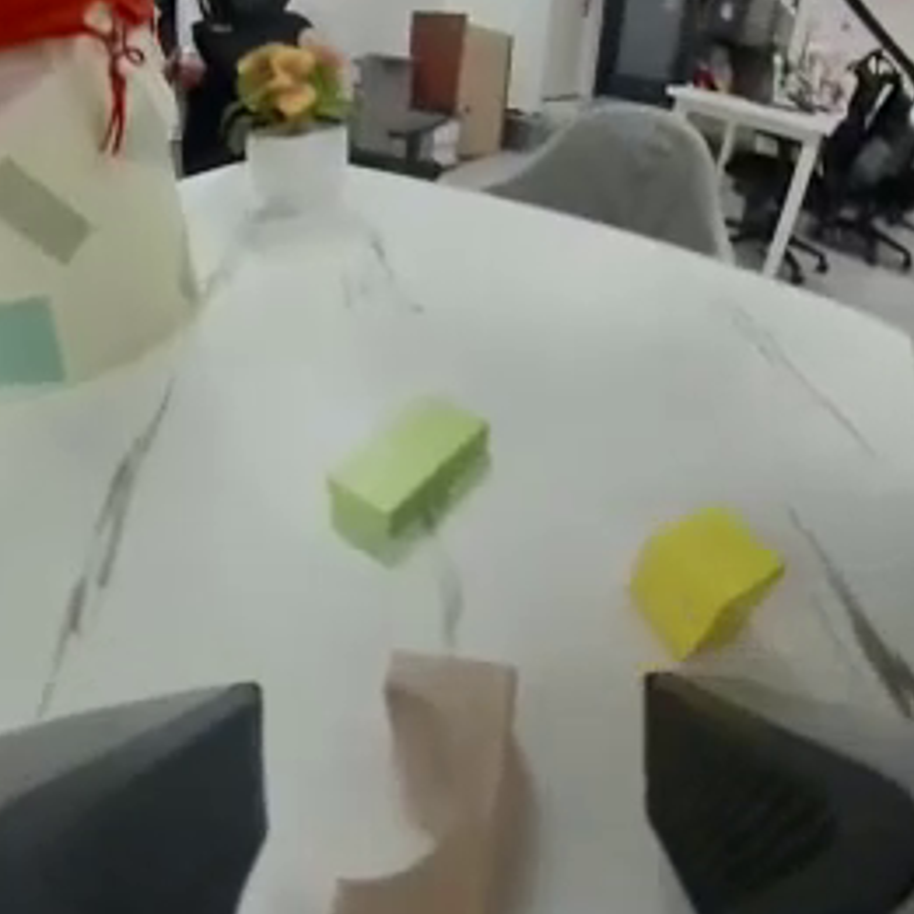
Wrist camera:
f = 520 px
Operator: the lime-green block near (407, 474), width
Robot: 0.038 m.
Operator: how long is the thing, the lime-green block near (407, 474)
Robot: 0.068 m.
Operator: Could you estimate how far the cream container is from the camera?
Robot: 0.172 m.
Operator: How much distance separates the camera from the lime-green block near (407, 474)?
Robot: 0.183 m.
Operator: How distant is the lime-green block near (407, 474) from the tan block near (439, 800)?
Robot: 0.104 m.
